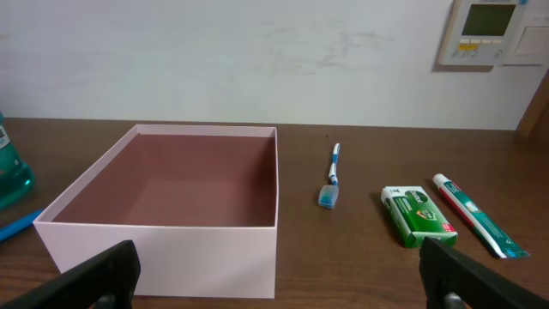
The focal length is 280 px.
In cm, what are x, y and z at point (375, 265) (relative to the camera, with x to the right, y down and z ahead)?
(11.0, 11.9, 29.5)

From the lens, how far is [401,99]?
0.60 metres

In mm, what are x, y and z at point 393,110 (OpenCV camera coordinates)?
(268, -96, 613)

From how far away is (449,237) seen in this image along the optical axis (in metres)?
0.30

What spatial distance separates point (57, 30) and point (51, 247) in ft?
1.67

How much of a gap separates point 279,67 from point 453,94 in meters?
0.38

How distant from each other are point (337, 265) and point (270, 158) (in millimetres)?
166

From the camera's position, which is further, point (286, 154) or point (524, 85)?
point (524, 85)

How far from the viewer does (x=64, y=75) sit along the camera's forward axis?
1.916 ft

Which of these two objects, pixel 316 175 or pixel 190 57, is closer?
pixel 316 175

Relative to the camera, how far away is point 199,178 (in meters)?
0.42

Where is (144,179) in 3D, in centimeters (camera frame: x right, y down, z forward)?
(-18.4, 3.8, 40.0)

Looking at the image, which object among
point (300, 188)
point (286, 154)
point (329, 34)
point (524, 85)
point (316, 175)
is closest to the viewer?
point (300, 188)

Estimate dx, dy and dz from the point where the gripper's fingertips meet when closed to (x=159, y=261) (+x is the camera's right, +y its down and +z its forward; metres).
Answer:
(-0.093, 0.054, 0.133)

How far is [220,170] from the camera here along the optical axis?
41.1cm

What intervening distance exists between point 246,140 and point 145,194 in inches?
6.39

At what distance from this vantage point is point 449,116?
2.028ft

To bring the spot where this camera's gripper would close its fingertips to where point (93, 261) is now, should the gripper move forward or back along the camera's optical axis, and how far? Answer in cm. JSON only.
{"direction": "back", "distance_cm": 1.9}

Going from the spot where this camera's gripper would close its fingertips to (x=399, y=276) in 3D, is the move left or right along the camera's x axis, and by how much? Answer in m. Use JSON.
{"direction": "right", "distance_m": 0.131}

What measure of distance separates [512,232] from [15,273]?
56.4cm

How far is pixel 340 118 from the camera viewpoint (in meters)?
0.62

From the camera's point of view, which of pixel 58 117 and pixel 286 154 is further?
pixel 58 117

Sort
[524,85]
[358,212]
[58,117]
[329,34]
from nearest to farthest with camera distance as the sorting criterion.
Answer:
1. [358,212]
2. [329,34]
3. [524,85]
4. [58,117]

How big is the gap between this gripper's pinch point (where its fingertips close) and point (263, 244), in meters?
0.13

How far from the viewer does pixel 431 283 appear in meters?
0.09

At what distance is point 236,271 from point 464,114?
2.054ft

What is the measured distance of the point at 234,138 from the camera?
0.38 m
